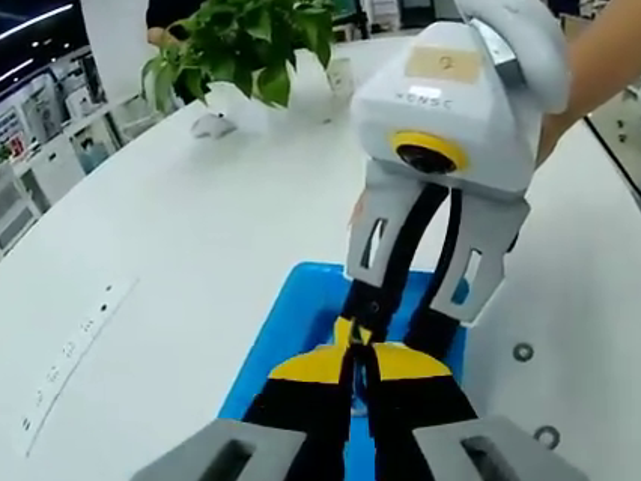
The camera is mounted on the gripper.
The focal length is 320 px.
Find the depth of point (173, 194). From the viewpoint of this photo, point (173, 194) is 48.9 cm away.
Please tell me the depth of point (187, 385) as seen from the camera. Point (187, 385) sits 22.7 cm from the camera.
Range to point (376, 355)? The scene depth at point (376, 355) is 10.8 cm.
